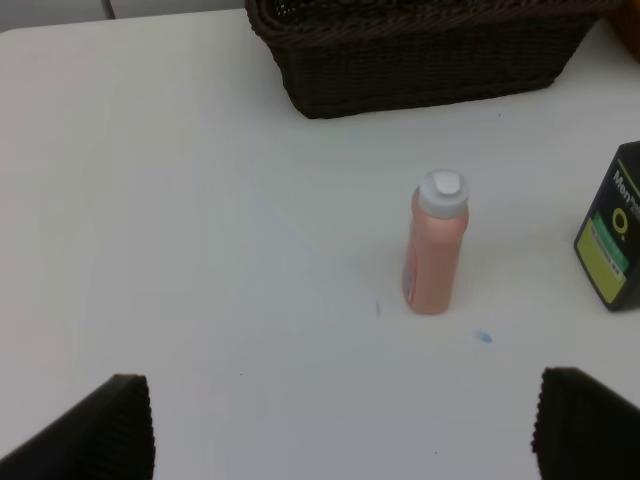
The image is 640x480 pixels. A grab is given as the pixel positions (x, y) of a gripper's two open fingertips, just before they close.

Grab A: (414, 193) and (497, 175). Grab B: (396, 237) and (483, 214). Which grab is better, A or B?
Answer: B

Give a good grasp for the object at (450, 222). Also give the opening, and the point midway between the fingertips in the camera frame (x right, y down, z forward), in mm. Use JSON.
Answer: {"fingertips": [[392, 216], [485, 229]], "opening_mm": 55, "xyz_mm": [68, -12, 365]}

